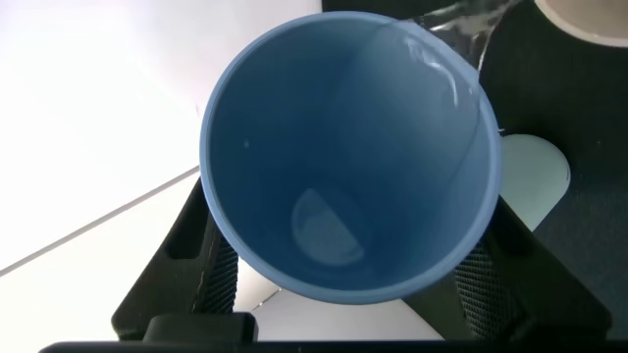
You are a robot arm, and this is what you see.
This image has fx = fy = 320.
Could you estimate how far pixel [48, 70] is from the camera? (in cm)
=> About 30.3 cm.
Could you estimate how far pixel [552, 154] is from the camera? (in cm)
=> About 24.2 cm.
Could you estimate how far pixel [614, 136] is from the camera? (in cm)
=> About 20.9 cm.
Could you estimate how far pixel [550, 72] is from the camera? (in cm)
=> About 22.2 cm.
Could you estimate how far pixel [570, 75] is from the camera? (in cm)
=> About 21.3 cm.
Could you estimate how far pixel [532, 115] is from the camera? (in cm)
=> About 24.7 cm.
